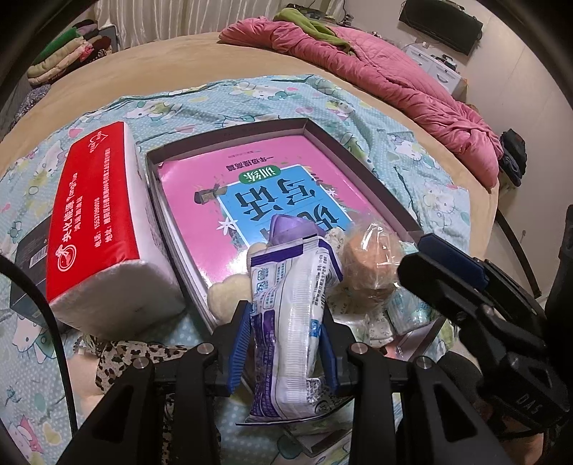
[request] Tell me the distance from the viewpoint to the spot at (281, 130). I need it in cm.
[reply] 27.1cm
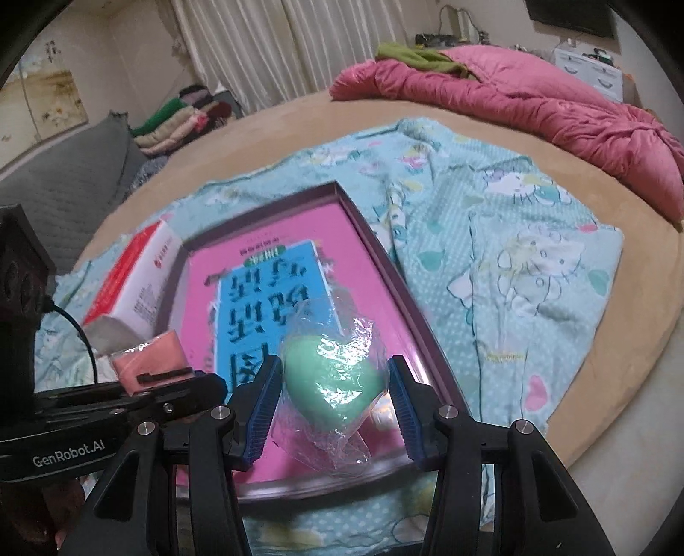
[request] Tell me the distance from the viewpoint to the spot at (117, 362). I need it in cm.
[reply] 10.1cm
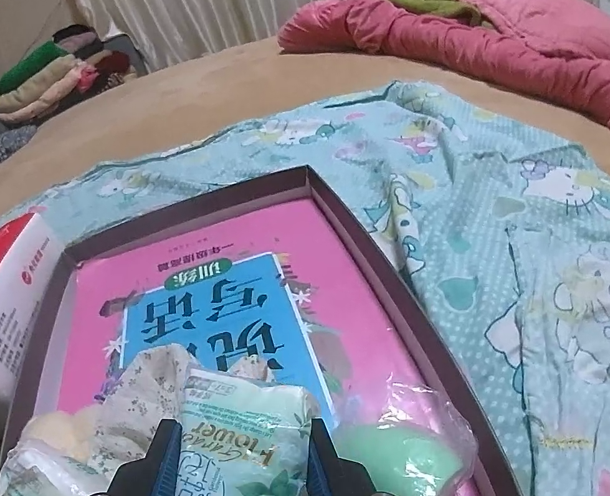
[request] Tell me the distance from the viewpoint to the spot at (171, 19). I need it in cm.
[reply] 225.5cm
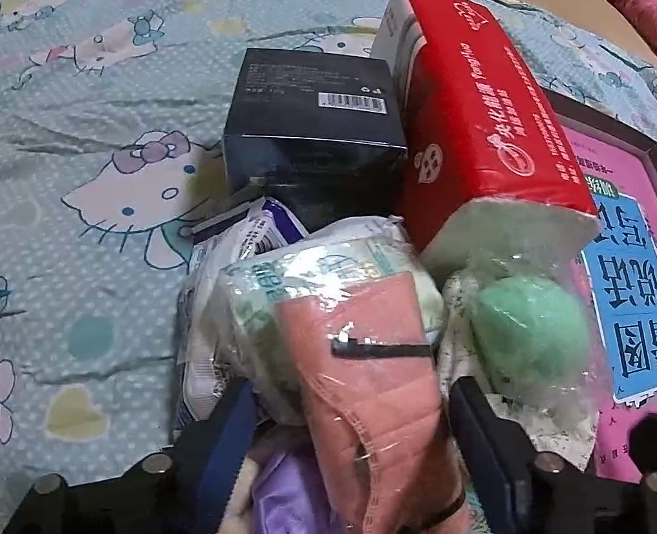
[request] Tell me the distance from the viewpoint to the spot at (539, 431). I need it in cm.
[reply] 12.0cm
